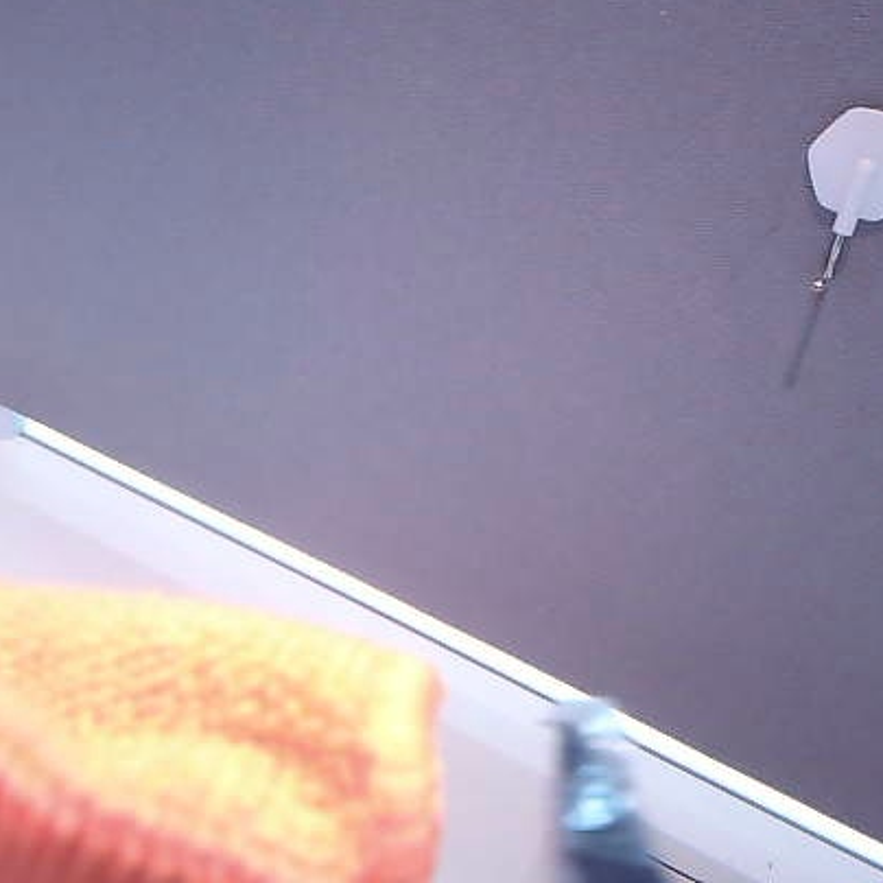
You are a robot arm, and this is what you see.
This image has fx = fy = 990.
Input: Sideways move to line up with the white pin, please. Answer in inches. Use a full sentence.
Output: To line the gripper up with the white pin, it needs to move 3.8 inches right.
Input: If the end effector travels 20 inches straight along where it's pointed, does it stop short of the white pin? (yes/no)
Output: No
